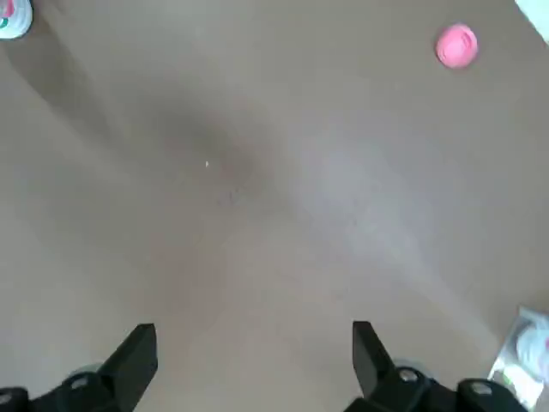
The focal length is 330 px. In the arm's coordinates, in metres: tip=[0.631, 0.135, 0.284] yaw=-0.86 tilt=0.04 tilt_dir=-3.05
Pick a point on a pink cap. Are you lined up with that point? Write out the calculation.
Pink cap: pixel (455, 45)
Where the gripper would land: (275, 218)
Offset right in the image: about 0.209 m
Offset up in the image: about 0.205 m
Image right, in the arm's axes = (cos(yaw), sin(yaw)) = (cos(-0.86), sin(-0.86)) = (0.652, -0.758)
Image up, in the arm's axes = (-sin(yaw), cos(yaw)) = (0.758, 0.652)
Move = offset right * image right + offset up * image up = 0.209 * (0.652, -0.758) + 0.205 * (0.758, 0.652) = (0.292, -0.025) m
Target = tip + move = (0.631, 0.135) + (0.292, -0.025) = (0.923, 0.110) m
Length of the move = sqrt(0.292^2 + (-0.025)^2) = 0.293 m
Lined up (within 0.02 m)? 0.293 >= 0.02, so no
